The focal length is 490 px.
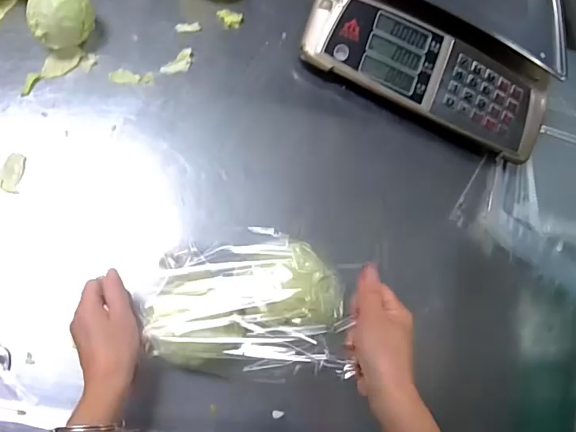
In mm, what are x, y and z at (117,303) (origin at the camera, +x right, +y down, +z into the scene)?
(-152, 77, 411)

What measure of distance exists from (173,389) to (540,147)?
2.040ft

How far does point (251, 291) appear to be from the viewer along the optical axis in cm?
43.8

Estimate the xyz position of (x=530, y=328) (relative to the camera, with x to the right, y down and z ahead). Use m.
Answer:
(0.363, 0.142, 0.638)

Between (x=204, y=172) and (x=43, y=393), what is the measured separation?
315 mm

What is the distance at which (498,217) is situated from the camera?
0.633 metres

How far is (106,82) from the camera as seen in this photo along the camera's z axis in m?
0.564

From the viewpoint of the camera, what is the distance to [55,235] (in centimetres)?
51.2

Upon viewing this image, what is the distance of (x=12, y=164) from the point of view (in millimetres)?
507

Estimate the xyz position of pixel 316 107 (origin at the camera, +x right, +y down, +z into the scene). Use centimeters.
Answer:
(4.0, -13.9, 61.8)

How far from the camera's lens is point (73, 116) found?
1.781ft

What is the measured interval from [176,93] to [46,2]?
198 millimetres

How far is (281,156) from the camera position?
23.21 inches

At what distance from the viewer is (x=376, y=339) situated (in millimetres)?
402

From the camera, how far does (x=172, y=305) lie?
438 mm
